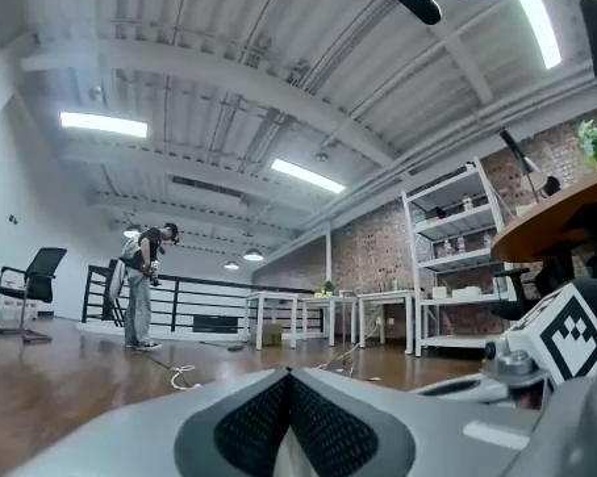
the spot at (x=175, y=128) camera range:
101.4 inches.
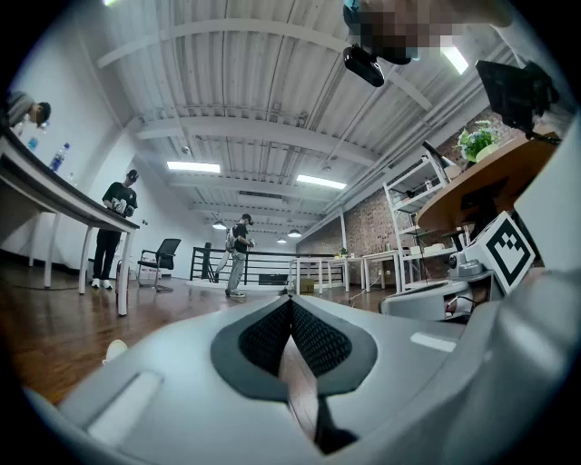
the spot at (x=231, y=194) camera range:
181.2 inches.
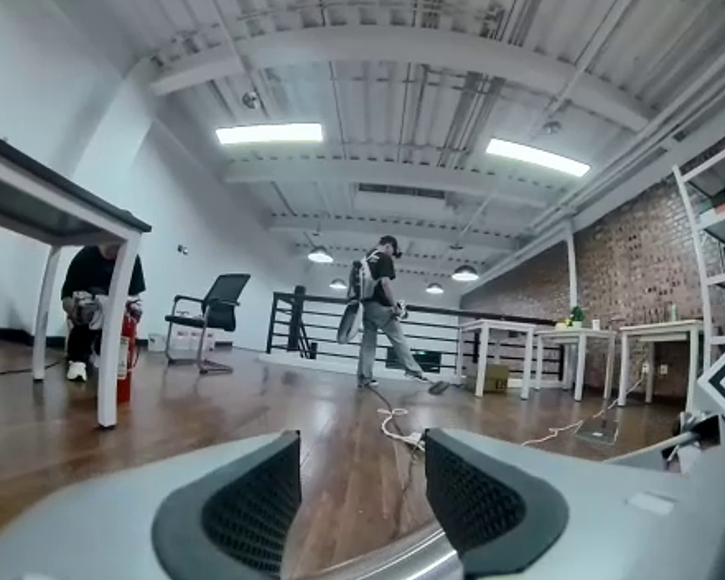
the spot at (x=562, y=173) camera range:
113.4 inches.
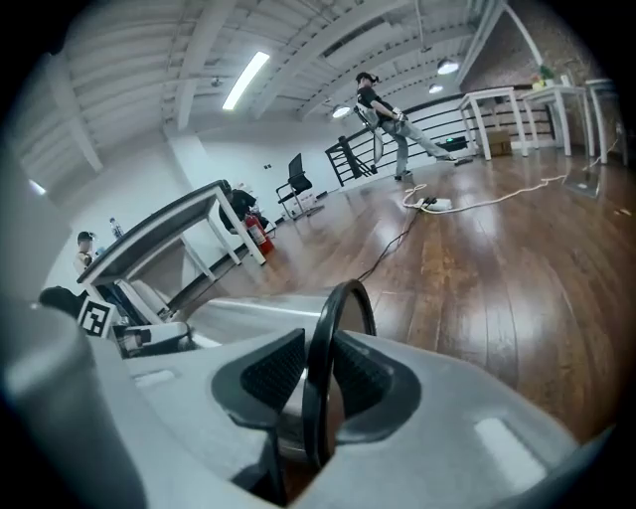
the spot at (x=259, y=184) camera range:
121.4 inches.
